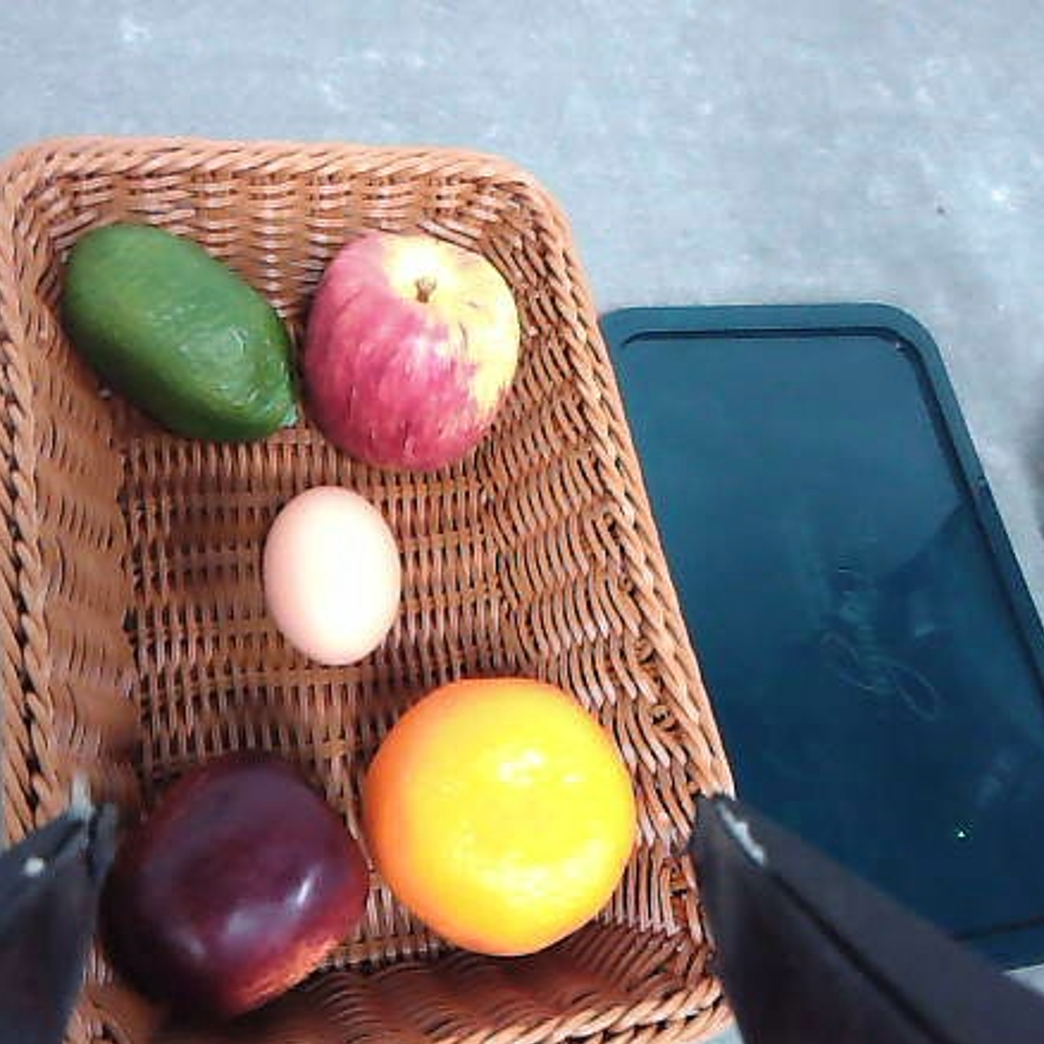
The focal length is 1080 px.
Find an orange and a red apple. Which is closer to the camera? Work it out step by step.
Orange: pixel (501, 804), depth ≈ 28.8 cm
Red apple: pixel (411, 356), depth ≈ 32.9 cm
Depths: 28.8 < 32.9
Answer: orange
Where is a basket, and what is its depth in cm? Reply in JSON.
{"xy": [146, 666], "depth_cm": 34.2}
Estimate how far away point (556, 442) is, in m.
0.369
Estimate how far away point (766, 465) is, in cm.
43.8
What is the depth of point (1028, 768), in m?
0.410
